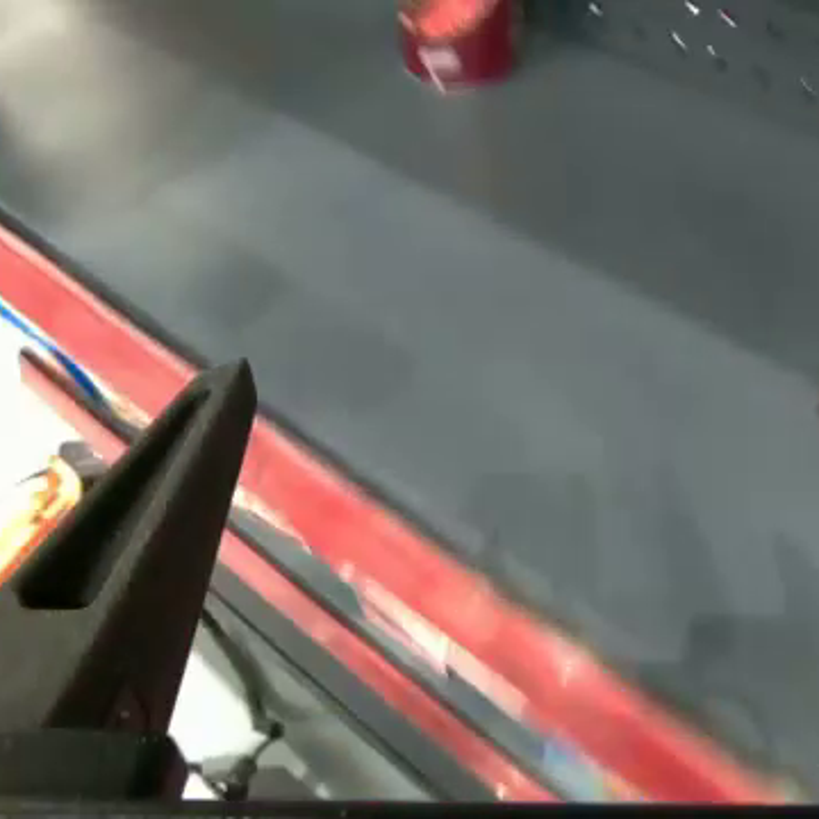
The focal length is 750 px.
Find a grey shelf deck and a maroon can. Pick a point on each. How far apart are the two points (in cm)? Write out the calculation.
Grey shelf deck: pixel (547, 276), depth ≈ 32.4 cm
Maroon can: pixel (456, 55), depth ≈ 38.8 cm
Offset in the image plane ≈ 13.4 cm
Depth offset = 38.8 − 32.4 = 6.4 cm
Total distance = √(offset in the image plane² + depth offset²) = √(13.4² + 6.4²) = 14.8 cm
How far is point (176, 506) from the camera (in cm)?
9.0
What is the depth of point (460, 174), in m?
0.36
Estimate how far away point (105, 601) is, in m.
0.07
